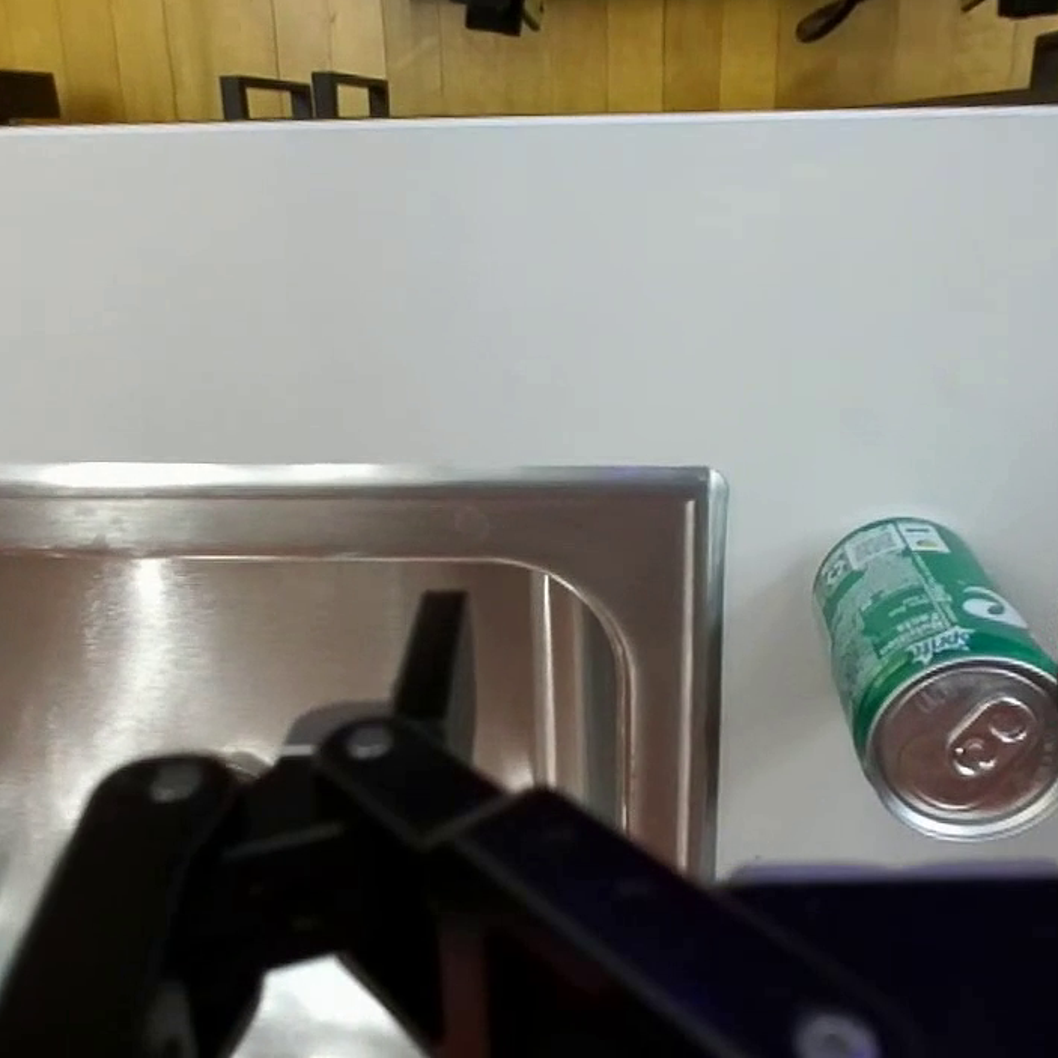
object width the can at (942, 664) = 52 millimeters
